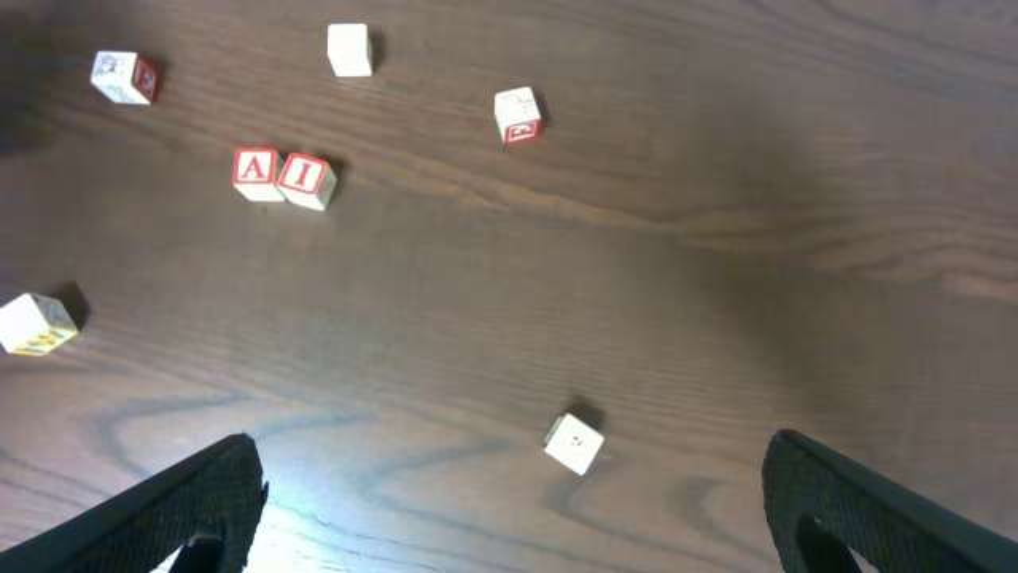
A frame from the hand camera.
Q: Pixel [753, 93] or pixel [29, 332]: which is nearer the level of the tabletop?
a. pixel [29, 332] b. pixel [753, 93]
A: b
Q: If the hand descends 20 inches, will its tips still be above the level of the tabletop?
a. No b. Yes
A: a
